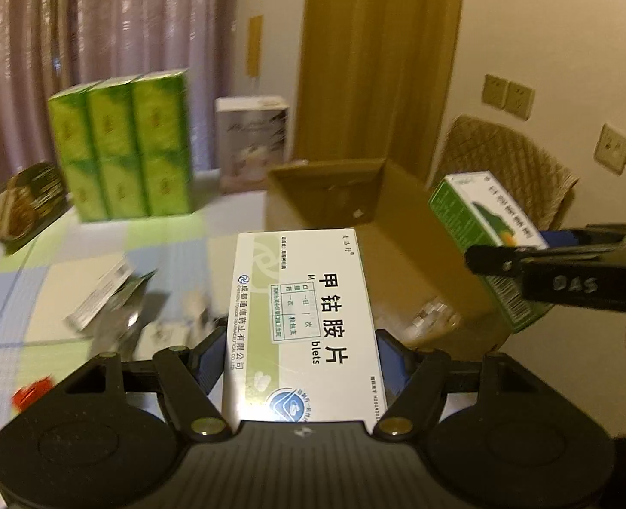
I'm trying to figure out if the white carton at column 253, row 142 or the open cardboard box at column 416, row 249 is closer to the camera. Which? the open cardboard box
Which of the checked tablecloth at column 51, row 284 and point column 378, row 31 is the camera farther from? point column 378, row 31
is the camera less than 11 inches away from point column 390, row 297 no
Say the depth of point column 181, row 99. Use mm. approx. 439 millimetres
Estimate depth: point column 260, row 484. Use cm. approx. 4.4 centimetres
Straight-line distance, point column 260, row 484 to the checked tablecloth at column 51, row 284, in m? approx. 0.525 metres
